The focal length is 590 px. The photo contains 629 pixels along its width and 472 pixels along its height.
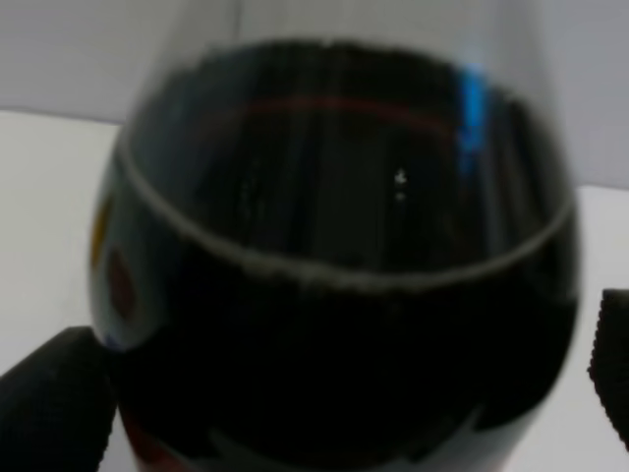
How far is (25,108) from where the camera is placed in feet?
1.31

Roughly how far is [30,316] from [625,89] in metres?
0.36

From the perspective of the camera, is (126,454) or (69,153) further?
(69,153)

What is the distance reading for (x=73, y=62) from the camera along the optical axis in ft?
1.23

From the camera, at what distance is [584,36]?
0.35 meters

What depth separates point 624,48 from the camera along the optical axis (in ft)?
1.16

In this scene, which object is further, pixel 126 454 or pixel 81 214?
pixel 81 214

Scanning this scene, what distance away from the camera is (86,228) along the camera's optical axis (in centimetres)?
33.1

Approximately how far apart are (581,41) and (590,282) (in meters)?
0.14

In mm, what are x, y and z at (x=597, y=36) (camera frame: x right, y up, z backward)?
(167, 119, -351)

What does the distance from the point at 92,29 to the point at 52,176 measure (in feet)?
0.30

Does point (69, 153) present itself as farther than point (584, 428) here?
Yes

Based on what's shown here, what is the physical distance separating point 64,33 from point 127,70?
40mm

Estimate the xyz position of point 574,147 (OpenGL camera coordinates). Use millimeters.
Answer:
(176, 62, -401)

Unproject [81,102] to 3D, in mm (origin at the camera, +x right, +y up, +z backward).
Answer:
(-153, 91, -395)

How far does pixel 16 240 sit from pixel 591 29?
0.34 m

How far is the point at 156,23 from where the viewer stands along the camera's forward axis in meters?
0.35

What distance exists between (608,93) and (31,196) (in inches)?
13.97

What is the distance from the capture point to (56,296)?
29.0 cm

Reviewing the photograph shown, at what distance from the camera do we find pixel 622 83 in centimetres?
36.9

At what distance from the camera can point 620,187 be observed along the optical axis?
16.50 inches
